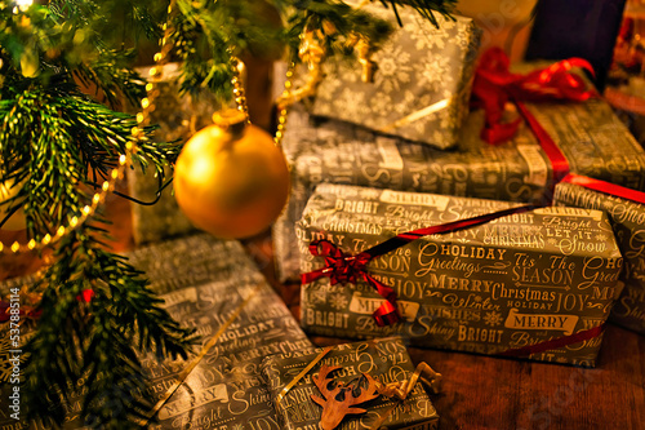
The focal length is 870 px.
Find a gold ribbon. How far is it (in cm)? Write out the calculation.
Position in the image: (199, 357)
Edge pixels: (142, 425), (261, 283)
Apparent size = √((261 - 142)² + (425 - 283)²) = 185 px
Real size ≈ 13.1 cm
Distance from the camera = focal length · real size / apparent size = 870 · 13.1 / 185 = 61.6 cm
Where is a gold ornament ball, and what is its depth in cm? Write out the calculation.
Position in the image: (231, 178)
Edge pixels: (223, 111), (238, 238)
Apparent size = √((238 - 223)² + (238 - 111)²) = 128 px
Real size ≈ 6.8 cm
Distance from the camera = focal length · real size / apparent size = 870 · 6.8 / 128 = 46.2 cm
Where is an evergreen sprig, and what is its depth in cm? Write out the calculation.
Position in the image: (94, 336)
Edge pixels: (89, 424), (99, 220)
Apparent size = √((99 - 89)² + (424 - 220)²) = 204 px
Real size ≈ 11.7 cm
Distance from the camera = focal length · real size / apparent size = 870 · 11.7 / 204 = 49.9 cm
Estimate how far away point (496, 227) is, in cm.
62.4
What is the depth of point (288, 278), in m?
0.720
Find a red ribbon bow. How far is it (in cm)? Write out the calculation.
Position in the image: (523, 89)
Edge pixels: (474, 100), (592, 74)
Apparent size = √((592 - 474)² + (100 - 74)²) = 121 px
Real size ≈ 10.5 cm
Distance from the camera = focal length · real size / apparent size = 870 · 10.5 / 121 = 75.5 cm
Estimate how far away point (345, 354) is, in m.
0.616
